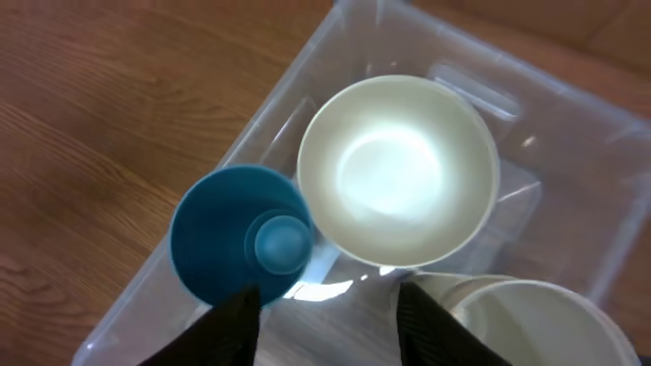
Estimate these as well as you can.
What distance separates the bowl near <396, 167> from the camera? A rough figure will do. roughly 35 cm
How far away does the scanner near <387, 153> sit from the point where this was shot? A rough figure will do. can't see any scanner
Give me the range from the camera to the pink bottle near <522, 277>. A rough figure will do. not in view
